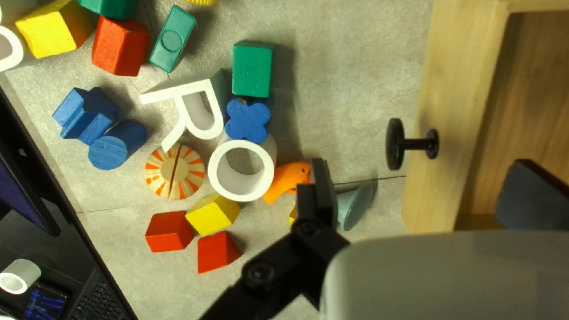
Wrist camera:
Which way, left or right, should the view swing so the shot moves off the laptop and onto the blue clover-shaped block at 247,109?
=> right
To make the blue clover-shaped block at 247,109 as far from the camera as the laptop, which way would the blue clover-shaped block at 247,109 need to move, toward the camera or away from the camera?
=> away from the camera
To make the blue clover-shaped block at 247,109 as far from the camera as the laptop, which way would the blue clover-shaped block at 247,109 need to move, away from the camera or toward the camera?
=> away from the camera
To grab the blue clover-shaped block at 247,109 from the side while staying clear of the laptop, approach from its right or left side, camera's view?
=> right
